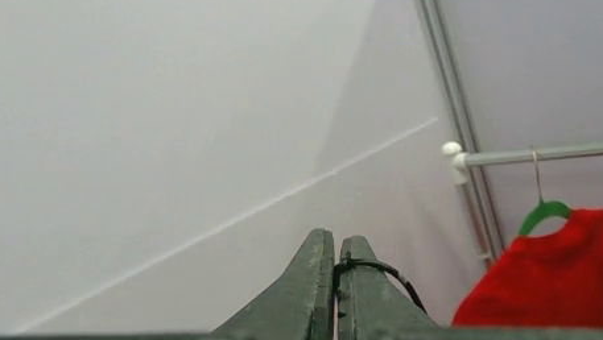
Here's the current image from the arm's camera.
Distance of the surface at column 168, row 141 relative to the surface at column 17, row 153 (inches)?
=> 6.8 in
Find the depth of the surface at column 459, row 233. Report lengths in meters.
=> 1.066 m
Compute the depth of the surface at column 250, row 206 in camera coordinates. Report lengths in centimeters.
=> 81.3 cm
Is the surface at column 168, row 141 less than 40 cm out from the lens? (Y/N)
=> N
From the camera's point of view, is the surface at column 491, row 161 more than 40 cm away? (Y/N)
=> Y
